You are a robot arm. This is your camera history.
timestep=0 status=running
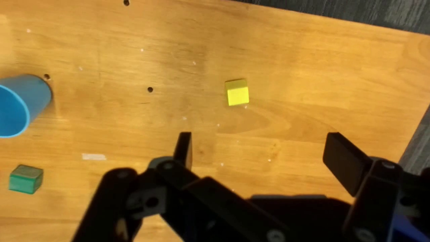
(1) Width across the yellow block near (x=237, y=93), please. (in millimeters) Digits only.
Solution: 35
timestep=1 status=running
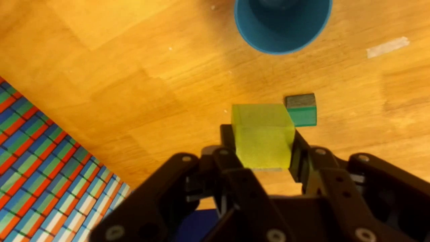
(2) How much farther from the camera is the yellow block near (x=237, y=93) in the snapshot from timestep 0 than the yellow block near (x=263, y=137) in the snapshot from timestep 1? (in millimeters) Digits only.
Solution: 247
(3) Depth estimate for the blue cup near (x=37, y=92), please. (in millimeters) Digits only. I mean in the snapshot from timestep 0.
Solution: 345
